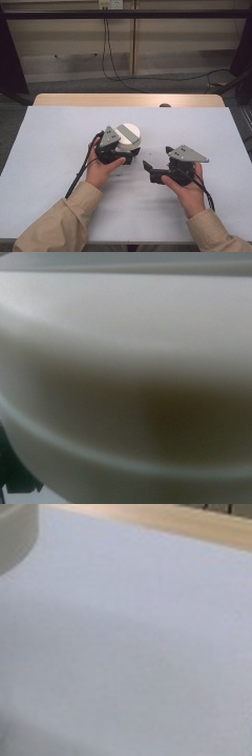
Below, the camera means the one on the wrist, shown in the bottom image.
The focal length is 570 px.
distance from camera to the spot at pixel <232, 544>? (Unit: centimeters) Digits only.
43.4
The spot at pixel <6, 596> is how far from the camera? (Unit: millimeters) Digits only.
304
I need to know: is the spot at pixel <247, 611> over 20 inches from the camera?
No.
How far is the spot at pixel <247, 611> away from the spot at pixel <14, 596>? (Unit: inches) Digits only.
4.7
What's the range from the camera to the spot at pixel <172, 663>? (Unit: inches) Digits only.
10.7
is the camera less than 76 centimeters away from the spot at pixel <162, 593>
Yes.
